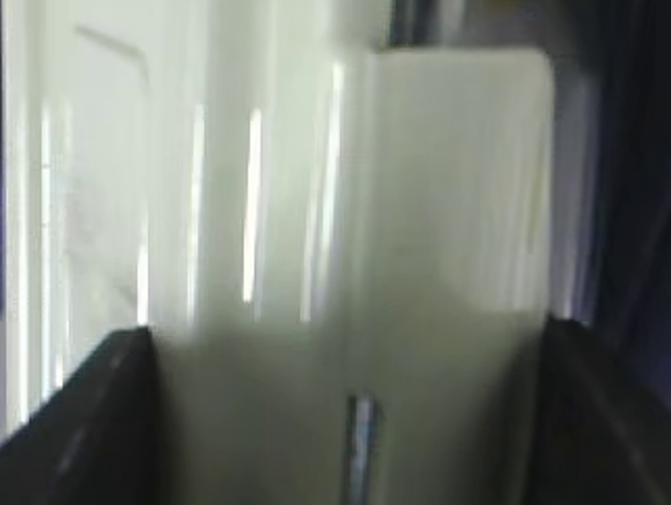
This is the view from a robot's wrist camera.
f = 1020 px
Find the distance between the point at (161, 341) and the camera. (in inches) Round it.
about 4 in
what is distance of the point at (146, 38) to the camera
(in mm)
about 109 mm
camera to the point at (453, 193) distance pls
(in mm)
about 95 mm
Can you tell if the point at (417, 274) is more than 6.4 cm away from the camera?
yep
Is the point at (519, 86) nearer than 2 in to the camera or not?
nope
